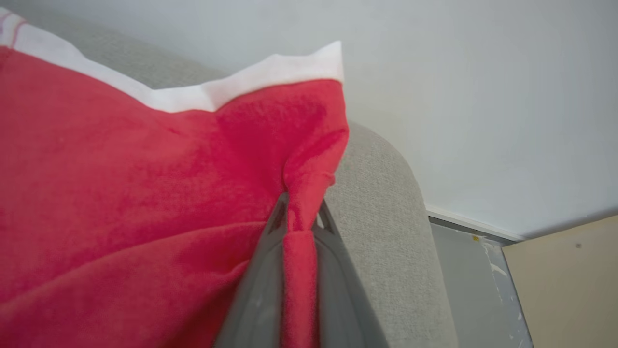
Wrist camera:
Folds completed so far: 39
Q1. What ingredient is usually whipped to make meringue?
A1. Egg whites, with sugar

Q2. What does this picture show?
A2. It shows a close-up of red fabric with white trim being held between the jaws of a dark gripper.

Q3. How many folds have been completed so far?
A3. 39 folds have been completed so far.

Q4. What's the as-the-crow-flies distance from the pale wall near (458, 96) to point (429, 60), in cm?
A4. 8

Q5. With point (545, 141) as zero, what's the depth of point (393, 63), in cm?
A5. -9

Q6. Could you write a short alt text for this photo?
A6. A gripper pinches a red cloth with a white edge in front of a grey surface.

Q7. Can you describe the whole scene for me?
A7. A dark gripper is holding a fold of red fabric with a white border. Behind it is a grey, rounded surface that looks like it's covered in fabric, with a pale wall beyond. A tan panel and a grey area are visible toward the lower right.

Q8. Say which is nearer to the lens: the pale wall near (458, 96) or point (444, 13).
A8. point (444, 13)

